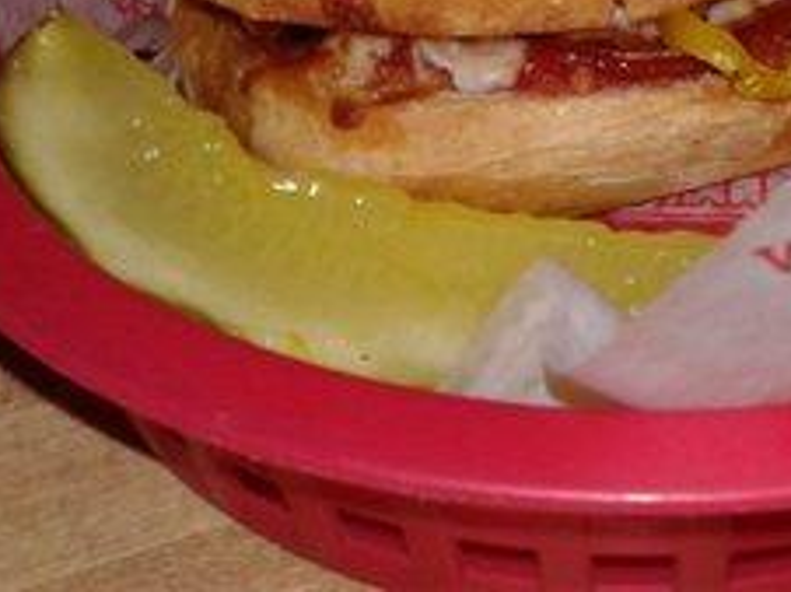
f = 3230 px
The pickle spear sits 423 mm from the camera.
